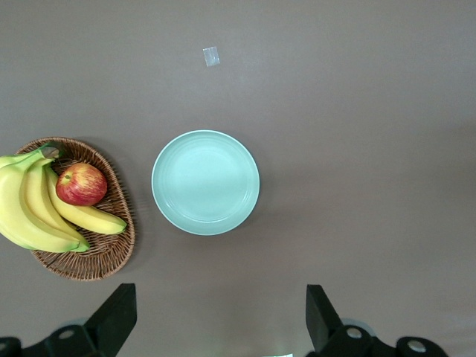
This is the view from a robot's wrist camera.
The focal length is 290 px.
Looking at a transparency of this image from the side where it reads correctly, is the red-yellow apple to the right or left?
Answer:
left
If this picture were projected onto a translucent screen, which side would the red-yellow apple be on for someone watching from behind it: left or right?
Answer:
right
